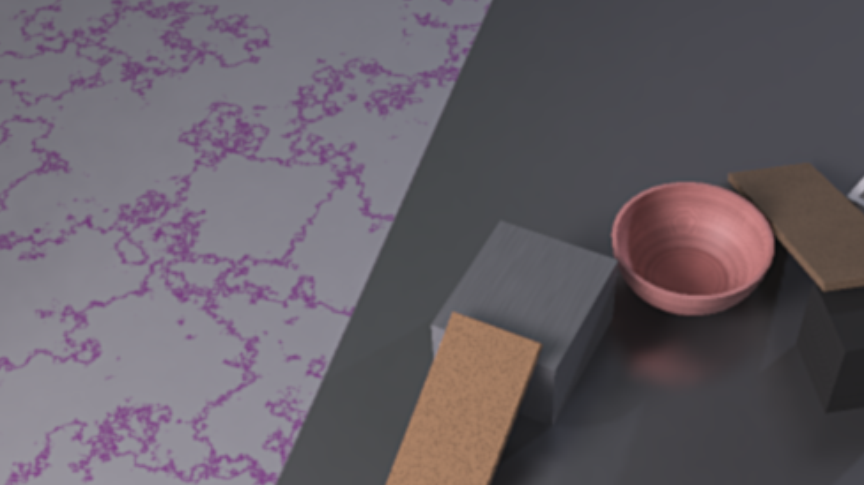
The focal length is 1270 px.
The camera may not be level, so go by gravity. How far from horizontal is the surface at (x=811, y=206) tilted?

Roughly 22°

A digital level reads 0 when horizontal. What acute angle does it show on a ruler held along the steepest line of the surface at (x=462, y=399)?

Roughly 33°

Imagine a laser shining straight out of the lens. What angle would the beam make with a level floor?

Roughly 46°

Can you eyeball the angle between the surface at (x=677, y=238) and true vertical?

Roughly 49°

